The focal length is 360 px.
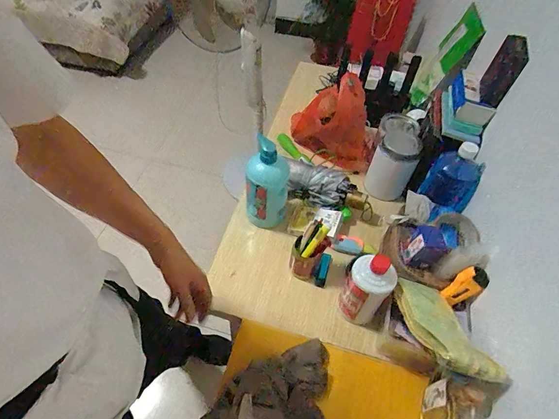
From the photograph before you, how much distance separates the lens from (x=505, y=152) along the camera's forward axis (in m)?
0.744

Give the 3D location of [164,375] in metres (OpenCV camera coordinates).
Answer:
(-0.432, 0.621, 1.312)

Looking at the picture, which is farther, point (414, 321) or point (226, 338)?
point (226, 338)

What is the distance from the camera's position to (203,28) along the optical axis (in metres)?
1.376

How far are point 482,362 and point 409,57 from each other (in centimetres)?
101.8

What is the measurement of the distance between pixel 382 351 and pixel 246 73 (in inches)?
48.76

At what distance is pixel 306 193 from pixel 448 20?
63.2 centimetres

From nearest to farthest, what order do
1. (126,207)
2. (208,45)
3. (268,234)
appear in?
(126,207), (268,234), (208,45)

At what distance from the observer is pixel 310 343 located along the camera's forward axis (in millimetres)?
692

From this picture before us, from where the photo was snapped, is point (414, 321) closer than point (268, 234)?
Yes

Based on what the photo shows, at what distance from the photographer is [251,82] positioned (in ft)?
5.186

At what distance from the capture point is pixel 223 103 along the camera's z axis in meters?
1.708

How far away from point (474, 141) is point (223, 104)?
1201 millimetres

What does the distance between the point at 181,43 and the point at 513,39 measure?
1108mm

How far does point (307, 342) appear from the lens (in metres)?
0.693

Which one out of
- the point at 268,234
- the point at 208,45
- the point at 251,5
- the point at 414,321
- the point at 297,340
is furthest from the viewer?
the point at 208,45

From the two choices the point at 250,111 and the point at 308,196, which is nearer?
the point at 308,196

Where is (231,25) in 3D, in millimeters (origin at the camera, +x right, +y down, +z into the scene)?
(-184, -697, 1343)

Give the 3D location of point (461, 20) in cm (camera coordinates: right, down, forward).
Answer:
(48.2, -50.6, 99.4)

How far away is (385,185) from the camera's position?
976mm

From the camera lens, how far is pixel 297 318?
0.776 m

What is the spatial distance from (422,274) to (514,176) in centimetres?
25.9

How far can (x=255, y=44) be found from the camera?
136.7cm
